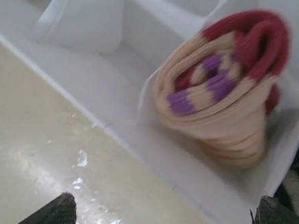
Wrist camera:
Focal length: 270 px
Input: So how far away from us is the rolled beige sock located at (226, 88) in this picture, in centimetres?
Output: It's roughly 13.1cm from the lens.
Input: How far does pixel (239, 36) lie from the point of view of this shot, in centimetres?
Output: It's 13.3cm away.
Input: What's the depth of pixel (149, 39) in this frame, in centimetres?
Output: I'd estimate 23.1cm.
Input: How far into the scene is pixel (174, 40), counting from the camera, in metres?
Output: 0.227m from the camera.
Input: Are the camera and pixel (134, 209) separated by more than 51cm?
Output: no
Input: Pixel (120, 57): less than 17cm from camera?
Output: no
